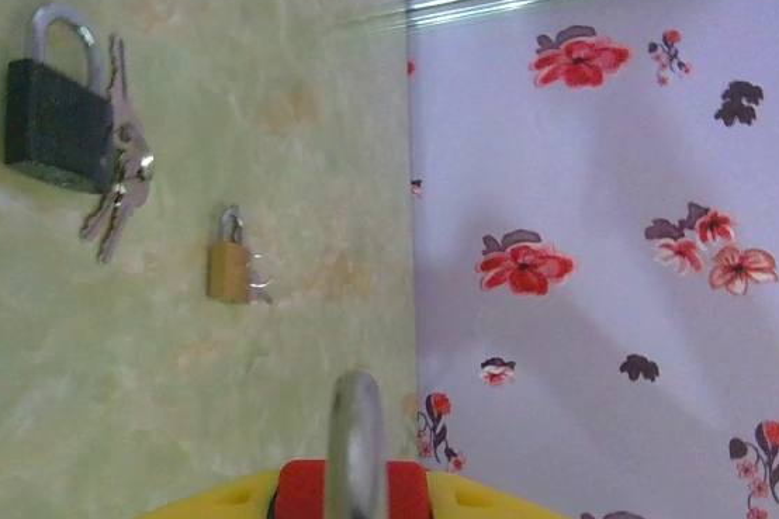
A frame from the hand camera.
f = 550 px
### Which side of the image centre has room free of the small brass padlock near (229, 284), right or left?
right

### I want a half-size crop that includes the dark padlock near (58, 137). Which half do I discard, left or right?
right

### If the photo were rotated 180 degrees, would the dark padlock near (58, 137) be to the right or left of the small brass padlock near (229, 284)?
right

